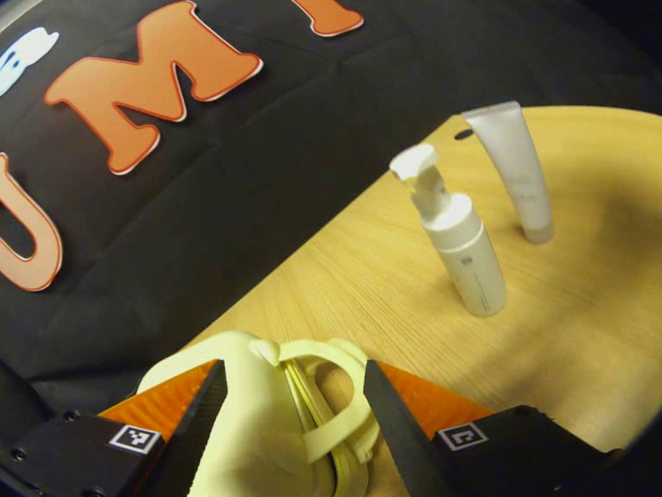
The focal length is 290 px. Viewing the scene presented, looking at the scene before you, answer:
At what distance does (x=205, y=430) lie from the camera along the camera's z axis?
89 mm

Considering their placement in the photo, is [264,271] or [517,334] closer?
[517,334]

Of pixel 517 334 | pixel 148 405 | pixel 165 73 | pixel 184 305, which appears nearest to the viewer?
pixel 148 405

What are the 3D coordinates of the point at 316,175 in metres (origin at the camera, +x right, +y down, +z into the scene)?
(-0.031, -0.194, 0.648)

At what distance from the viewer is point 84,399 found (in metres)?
0.506

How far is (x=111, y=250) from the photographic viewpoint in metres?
0.498

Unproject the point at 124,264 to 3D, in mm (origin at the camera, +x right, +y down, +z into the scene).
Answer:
(-470, 41, 523)

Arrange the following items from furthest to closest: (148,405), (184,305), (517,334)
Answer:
(184,305) → (517,334) → (148,405)

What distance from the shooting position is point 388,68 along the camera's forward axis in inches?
23.76

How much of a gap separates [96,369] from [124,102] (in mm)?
850

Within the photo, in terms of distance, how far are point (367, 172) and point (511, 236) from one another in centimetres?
44.7

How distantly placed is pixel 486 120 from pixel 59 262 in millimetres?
840

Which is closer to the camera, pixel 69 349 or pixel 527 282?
pixel 527 282

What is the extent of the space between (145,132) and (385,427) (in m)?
0.628

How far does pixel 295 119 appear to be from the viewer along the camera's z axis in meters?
0.569

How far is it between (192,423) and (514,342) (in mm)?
293

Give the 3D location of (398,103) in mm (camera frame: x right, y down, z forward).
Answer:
(195, -438, 656)

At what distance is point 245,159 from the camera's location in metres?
0.562

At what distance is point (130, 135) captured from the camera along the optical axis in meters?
0.427

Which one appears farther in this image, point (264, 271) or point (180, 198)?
point (264, 271)

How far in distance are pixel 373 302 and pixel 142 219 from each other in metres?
0.503

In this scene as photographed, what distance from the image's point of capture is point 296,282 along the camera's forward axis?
1.984ft

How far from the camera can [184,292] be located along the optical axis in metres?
0.616
